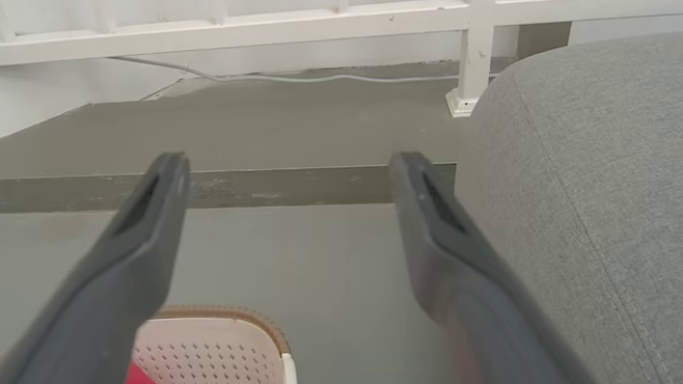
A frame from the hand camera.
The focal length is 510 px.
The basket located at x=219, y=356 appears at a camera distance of 528 mm.
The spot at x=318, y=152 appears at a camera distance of 797 mm.
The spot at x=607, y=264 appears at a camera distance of 296 mm.
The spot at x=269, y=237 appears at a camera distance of 763 mm.
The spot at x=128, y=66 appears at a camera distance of 990 mm.
